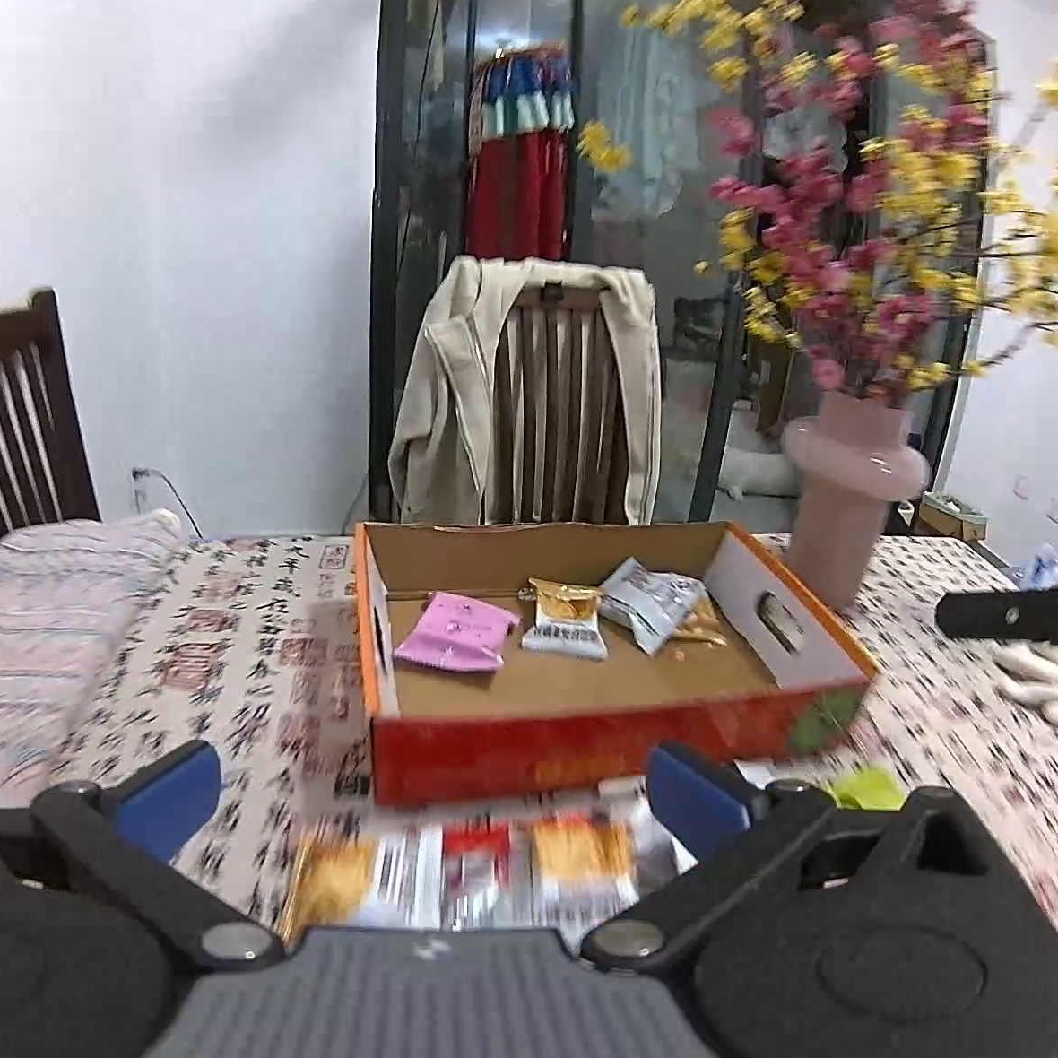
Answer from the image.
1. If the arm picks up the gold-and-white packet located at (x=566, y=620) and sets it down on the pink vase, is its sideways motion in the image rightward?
Yes.
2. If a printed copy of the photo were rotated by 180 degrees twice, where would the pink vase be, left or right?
Right.
